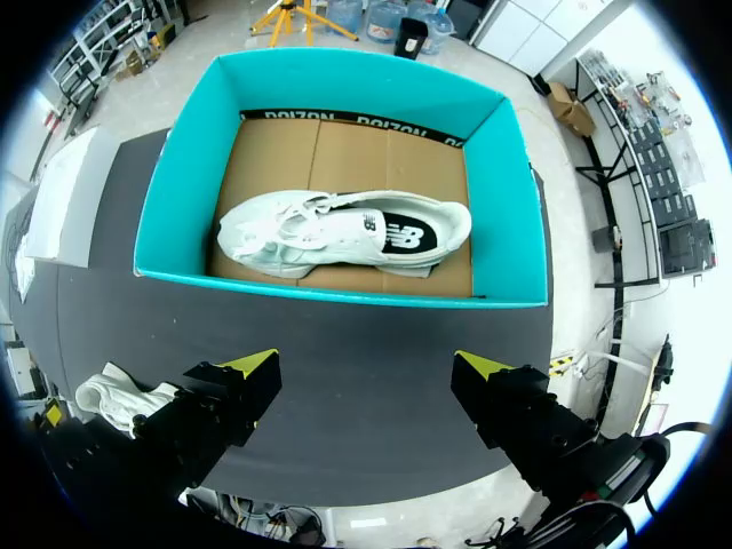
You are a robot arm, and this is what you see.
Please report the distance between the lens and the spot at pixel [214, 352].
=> 28.4 centimeters.
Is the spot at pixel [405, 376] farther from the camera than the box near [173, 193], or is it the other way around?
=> Looks like the spot at pixel [405, 376].
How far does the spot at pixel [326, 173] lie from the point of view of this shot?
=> Approximately 33.1 centimeters.
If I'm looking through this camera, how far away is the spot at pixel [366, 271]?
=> Roughly 32.1 centimeters.
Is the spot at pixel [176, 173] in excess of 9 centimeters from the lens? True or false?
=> true
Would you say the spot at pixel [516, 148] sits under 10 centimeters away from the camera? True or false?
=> false
